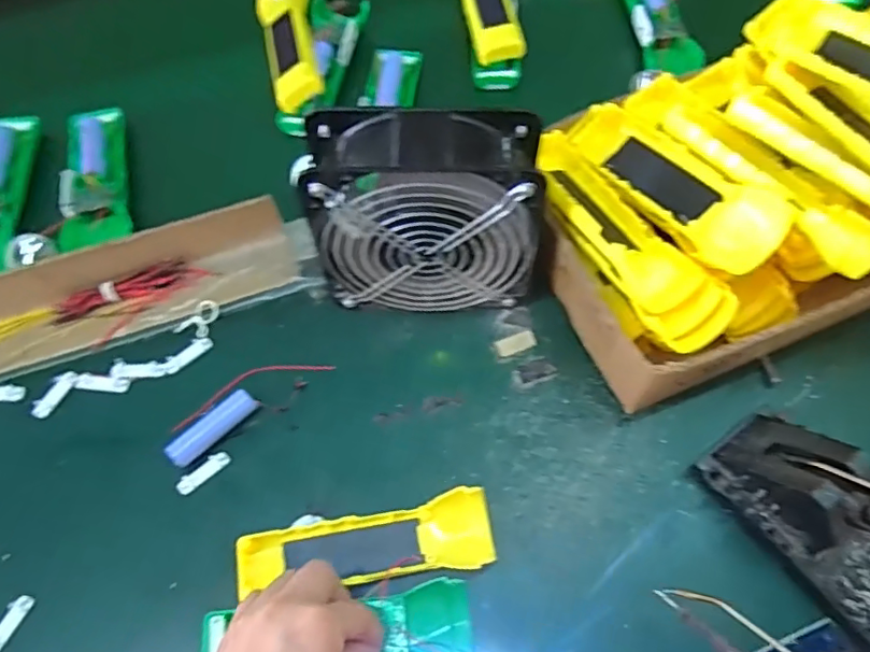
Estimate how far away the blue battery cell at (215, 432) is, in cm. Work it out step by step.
Opposite edges: (170, 462), (251, 396)
Real size ≈ 7.5 cm
Size in the image = √((251 - 170)² + (462 - 396)²) = 104 px
Focal length ≈ 620 px
Distance from the camera = focal length × real size / size in the image = 620 × 7.5 / 104 = 44.7 cm
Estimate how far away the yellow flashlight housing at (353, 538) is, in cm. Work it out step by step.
Opposite edges: (235, 568), (490, 525)
Real size ≈ 17.1 cm
Size in the image = √((490 - 235)² + (568 - 525)²) = 259 px
Distance from the camera = focal length × real size / size in the image = 620 × 17.1 / 259 = 40.9 cm
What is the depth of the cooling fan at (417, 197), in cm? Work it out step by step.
Opposite edges: (298, 197), (542, 197)
Real size ≈ 16.9 cm
Size in the image = 542 - 298 = 244 px
Distance from the camera = focal length × real size / size in the image = 620 × 16.9 / 244 = 42.9 cm
